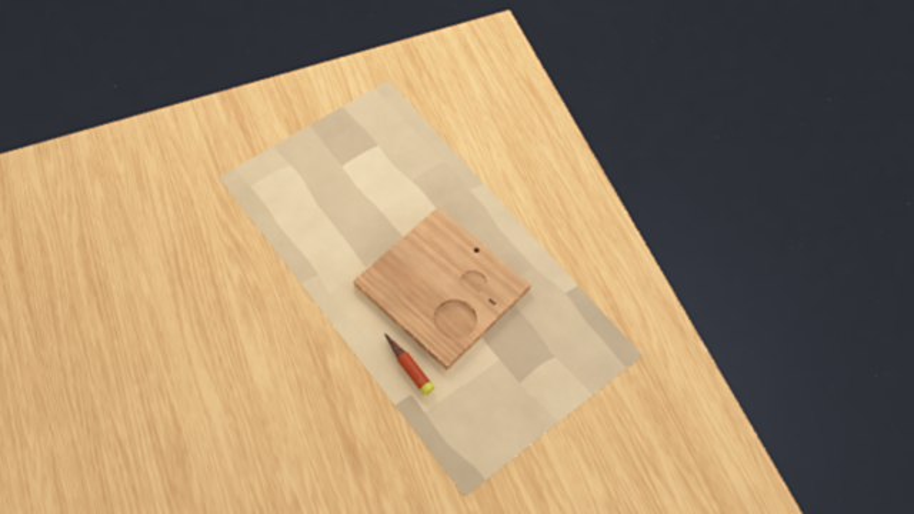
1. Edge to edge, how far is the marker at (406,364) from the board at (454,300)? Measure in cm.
1.8
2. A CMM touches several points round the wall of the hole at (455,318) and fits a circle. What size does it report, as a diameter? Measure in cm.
5.2
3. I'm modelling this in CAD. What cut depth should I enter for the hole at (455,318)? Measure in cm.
0.8
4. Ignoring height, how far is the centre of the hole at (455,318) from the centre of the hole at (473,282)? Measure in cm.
5.4
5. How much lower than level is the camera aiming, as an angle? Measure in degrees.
62
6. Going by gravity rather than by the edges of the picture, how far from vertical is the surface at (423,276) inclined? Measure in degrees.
90
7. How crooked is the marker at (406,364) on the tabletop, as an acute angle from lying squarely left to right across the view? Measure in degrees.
53
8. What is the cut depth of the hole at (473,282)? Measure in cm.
0.5
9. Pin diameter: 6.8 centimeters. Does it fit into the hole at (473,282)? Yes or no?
No
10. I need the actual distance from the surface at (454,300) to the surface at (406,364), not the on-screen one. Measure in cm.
10.3
